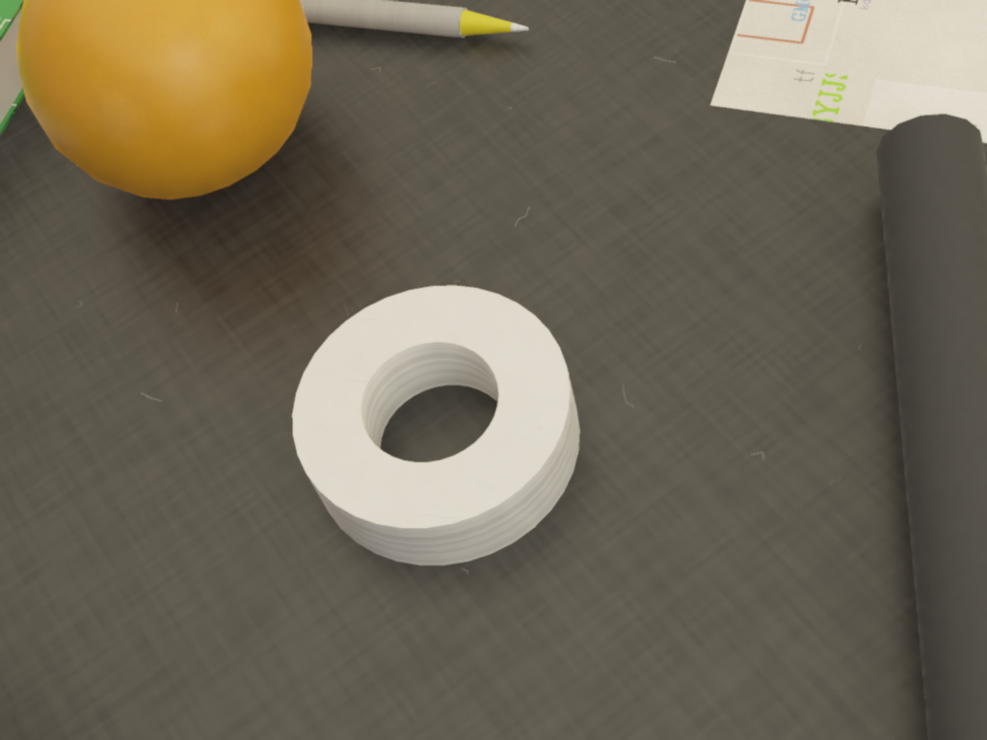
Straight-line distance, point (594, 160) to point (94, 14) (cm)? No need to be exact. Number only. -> 13
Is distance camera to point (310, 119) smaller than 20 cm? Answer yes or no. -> no
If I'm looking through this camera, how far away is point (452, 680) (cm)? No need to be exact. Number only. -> 31
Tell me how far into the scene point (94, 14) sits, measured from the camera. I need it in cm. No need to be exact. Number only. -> 35
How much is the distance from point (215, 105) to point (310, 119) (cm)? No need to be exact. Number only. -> 6
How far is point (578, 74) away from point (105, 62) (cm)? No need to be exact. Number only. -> 13
